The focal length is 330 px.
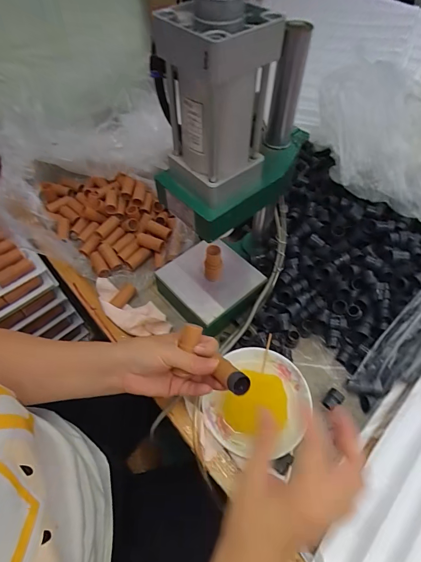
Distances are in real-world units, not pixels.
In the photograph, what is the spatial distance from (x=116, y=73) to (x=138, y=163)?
17.5 cm

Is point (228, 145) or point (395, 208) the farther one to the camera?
point (395, 208)

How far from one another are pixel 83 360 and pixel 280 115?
0.34 meters

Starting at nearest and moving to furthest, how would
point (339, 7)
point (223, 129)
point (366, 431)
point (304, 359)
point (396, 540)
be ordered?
point (223, 129) < point (396, 540) < point (366, 431) < point (304, 359) < point (339, 7)

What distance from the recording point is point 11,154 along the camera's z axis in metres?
0.57

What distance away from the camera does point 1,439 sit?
9.54 inches

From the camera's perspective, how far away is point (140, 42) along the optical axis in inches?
25.09

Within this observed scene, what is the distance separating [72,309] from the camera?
65.8cm

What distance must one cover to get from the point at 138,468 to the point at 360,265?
498 millimetres

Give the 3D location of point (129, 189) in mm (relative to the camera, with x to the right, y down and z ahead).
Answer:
(-154, -174, 630)

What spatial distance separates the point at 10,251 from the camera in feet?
1.78

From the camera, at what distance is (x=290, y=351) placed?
18.93 inches

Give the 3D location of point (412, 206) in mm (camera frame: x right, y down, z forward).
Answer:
(293, -108, 480)

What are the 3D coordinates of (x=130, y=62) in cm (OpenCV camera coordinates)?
(-15.9, -43.5, 66.1)

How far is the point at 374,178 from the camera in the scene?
0.48m

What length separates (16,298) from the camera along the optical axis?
21.61 inches

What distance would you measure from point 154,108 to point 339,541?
0.69m

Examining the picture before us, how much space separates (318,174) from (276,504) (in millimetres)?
534

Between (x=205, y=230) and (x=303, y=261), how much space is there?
0.22 meters

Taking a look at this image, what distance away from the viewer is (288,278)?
0.49m

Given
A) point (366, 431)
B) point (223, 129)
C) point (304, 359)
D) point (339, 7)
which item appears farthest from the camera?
point (339, 7)

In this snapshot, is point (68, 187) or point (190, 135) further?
point (68, 187)

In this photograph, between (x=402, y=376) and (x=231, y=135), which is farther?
(x=402, y=376)
